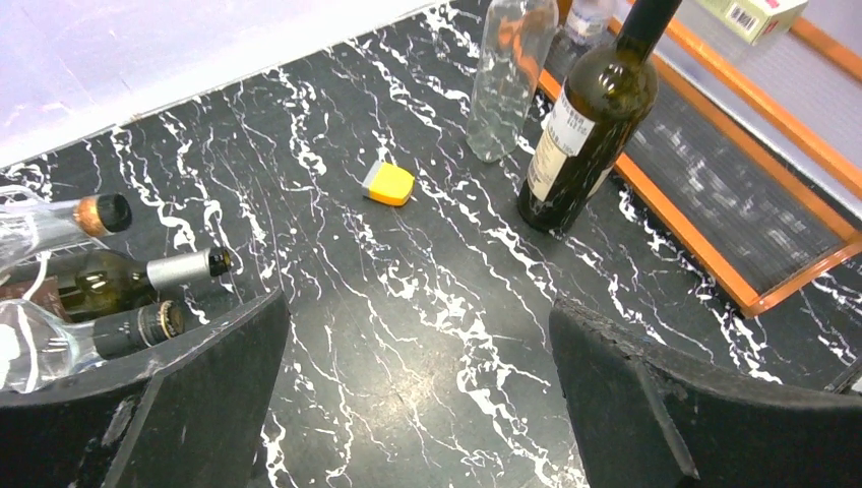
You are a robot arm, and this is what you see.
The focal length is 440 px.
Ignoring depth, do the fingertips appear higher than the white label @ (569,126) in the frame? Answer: Nope
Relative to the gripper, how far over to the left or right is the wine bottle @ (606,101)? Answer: Right 14.7 cm
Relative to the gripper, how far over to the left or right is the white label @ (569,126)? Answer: Right 12.8 cm
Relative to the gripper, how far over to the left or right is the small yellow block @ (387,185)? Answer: Left 3.8 cm
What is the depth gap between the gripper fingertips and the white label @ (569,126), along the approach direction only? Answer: ~23.9 cm
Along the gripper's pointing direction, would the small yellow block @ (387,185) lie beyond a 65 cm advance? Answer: Nope
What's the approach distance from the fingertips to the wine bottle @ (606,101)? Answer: ~22.9 cm
